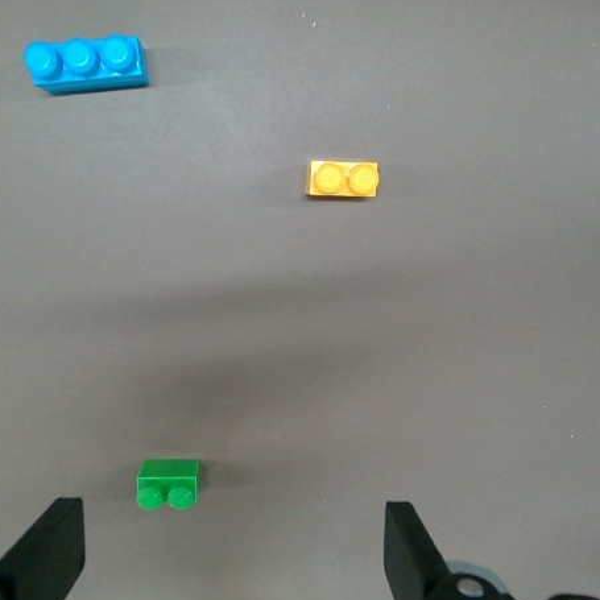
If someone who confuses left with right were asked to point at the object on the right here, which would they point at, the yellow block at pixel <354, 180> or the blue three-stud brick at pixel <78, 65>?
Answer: The blue three-stud brick.
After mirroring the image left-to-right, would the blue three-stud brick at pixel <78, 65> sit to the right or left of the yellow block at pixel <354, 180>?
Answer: Right.
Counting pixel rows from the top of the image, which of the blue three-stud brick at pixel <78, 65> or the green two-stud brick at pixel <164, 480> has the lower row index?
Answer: The blue three-stud brick.
